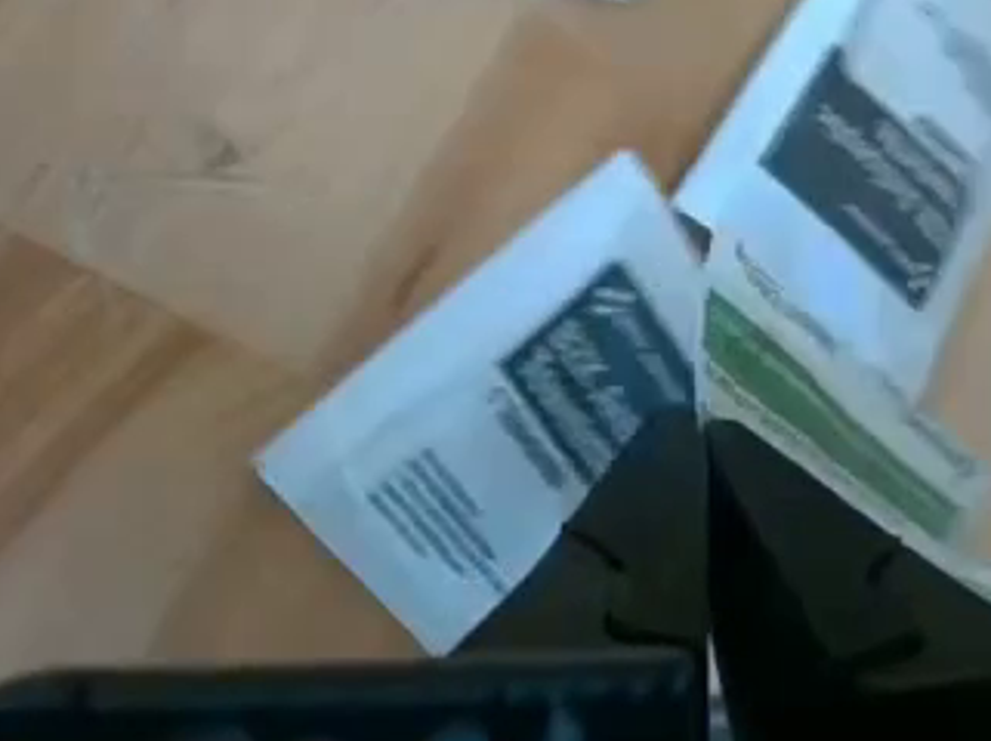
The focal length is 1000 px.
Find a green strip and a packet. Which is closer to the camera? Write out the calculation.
Green strip: at (745, 353), depth: about 13.6 cm
Packet: at (436, 470), depth: about 11.5 cm
Depths: 11.5 < 13.6
Closer to the camera: packet
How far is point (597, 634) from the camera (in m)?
0.062
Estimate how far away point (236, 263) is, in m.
0.101
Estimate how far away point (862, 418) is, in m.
0.151
